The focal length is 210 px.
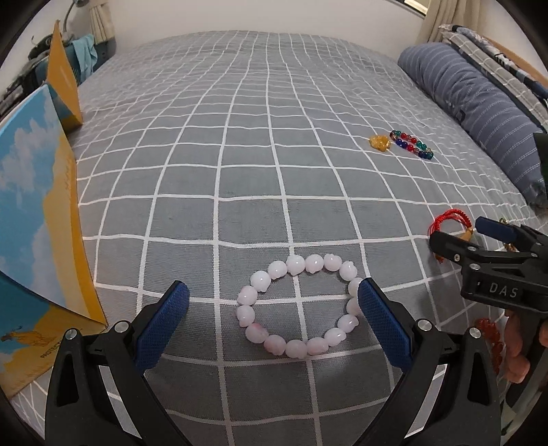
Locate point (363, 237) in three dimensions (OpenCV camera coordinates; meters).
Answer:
(0.065, 0.009, 0.142)

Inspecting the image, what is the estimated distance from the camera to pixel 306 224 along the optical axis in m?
0.145

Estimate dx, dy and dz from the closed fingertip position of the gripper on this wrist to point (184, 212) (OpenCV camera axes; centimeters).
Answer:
(-6.2, -4.4, 1.0)

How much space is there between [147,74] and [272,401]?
0.728 m

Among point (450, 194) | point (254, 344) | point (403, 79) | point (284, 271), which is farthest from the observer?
point (403, 79)

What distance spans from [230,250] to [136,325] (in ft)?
0.247

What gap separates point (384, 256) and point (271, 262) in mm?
81

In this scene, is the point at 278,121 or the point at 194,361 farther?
the point at 278,121

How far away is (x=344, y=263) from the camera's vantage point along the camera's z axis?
0.419 feet

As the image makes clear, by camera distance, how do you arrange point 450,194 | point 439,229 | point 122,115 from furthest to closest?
point 122,115
point 450,194
point 439,229

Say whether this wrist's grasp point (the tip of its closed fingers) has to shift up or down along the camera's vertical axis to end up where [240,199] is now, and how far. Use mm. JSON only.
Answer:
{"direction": "up", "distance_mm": 54}

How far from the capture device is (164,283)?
112 mm

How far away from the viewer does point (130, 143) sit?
188mm

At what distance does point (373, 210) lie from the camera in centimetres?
15.6

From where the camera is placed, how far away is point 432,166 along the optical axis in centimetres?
22.0

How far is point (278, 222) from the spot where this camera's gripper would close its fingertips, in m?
0.040

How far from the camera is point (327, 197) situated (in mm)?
159

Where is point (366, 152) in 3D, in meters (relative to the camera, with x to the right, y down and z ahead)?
(0.105, -0.082, 0.209)

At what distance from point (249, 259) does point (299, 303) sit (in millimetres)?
41

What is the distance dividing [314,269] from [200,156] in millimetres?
138

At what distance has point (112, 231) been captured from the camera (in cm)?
12.6

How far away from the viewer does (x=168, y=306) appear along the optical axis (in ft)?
0.277

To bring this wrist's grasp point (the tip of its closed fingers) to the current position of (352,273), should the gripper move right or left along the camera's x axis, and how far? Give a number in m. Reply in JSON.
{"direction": "right", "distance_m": 0.051}

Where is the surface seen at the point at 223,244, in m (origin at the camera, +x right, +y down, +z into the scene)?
(-0.032, 0.012, 0.132)

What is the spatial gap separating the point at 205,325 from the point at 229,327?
14 millimetres

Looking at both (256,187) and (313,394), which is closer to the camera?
(313,394)

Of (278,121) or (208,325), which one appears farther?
(278,121)
